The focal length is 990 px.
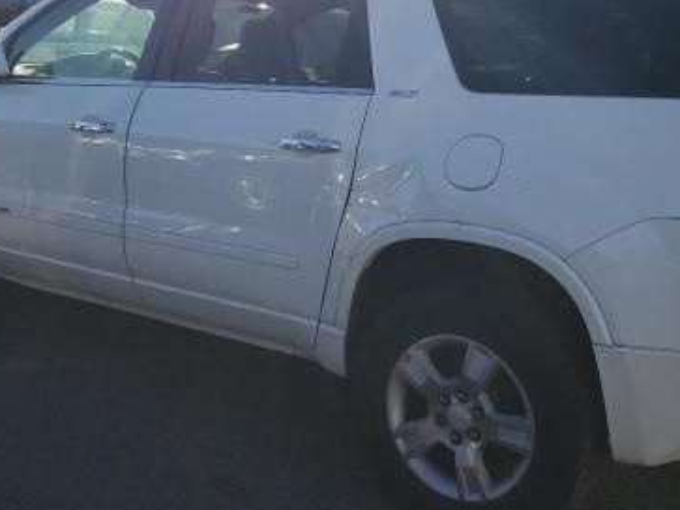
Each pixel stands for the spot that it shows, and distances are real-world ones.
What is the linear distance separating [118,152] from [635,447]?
226 centimetres

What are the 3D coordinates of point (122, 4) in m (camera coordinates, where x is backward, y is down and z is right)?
(-4.27, -1.07, -0.93)

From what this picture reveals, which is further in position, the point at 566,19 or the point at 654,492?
the point at 654,492

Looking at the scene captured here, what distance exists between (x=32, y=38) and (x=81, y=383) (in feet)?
5.12

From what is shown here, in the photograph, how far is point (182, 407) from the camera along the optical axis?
419 centimetres

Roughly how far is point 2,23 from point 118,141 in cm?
1481

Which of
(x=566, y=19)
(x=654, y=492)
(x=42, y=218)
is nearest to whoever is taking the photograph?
(x=566, y=19)

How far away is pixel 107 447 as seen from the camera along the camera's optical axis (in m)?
3.80

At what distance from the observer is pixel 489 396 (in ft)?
10.1

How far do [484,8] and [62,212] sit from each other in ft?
6.65

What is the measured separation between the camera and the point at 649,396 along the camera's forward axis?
2.74m

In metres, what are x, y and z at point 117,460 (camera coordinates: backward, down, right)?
(-3.70, 0.76, -0.82)

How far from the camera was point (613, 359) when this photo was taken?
276 centimetres

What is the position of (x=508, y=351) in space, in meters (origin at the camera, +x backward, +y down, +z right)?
(-2.93, 0.29, 0.50)

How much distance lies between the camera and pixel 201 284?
3.77 metres

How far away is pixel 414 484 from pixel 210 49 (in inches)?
72.8

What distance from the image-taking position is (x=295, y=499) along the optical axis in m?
3.47

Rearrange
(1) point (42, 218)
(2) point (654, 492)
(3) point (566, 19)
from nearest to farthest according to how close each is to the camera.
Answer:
(3) point (566, 19) → (2) point (654, 492) → (1) point (42, 218)

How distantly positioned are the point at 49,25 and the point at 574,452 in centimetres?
299

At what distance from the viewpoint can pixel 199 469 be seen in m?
3.66

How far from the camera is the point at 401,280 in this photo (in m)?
3.31

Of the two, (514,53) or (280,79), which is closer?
(514,53)

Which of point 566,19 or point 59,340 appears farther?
point 59,340
